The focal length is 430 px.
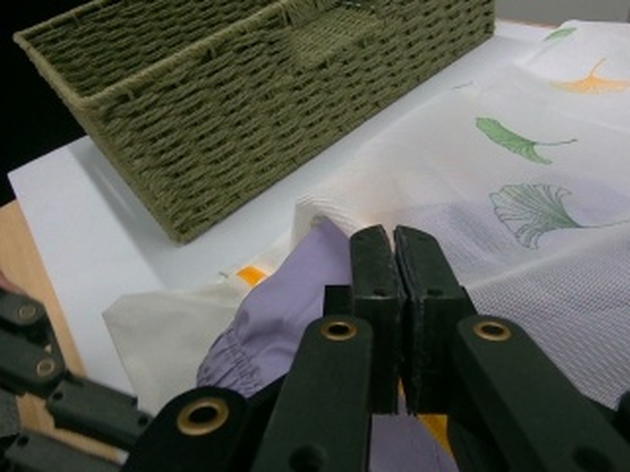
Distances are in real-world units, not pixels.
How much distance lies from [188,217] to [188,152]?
47 mm

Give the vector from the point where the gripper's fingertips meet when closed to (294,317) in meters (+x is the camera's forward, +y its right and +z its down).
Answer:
(0.028, -0.025, 0.020)

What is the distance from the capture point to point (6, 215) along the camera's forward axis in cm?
43.0

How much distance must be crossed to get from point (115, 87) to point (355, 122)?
0.184 meters

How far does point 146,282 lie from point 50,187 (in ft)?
0.714

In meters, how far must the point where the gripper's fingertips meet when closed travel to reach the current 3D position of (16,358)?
0.123

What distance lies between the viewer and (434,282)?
3.16 inches

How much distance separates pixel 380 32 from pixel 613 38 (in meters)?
0.203

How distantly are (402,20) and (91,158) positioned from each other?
34.2cm

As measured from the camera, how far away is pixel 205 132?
0.962ft

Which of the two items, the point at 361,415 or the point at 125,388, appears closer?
the point at 361,415

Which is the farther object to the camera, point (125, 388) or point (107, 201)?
point (107, 201)

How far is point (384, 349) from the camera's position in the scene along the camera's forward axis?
3.07 inches

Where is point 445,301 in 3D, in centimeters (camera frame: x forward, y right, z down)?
(7.5, 2.4, 1.2)

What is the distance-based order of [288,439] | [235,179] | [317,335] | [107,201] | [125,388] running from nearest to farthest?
[288,439], [317,335], [125,388], [235,179], [107,201]

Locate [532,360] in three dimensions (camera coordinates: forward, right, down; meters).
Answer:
(0.060, 0.032, 0.018)

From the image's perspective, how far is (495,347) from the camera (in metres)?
0.064

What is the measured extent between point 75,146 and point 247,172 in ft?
0.932

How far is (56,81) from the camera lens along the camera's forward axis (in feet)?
0.969

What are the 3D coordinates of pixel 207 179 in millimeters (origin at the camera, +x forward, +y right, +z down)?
(309, -75, -40)

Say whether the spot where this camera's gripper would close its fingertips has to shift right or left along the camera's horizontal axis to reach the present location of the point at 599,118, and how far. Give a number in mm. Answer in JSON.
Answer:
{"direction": "right", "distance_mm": 181}

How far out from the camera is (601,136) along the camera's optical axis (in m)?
0.268

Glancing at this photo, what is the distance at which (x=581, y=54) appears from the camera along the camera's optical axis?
34.3 centimetres

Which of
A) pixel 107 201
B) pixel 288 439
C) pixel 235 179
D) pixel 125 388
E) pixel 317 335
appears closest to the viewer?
pixel 288 439

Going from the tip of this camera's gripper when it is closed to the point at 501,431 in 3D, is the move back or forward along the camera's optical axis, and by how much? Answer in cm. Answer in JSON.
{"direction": "back", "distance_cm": 6.0}

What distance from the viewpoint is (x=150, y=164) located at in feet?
0.923

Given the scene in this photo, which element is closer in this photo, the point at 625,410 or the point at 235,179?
the point at 625,410
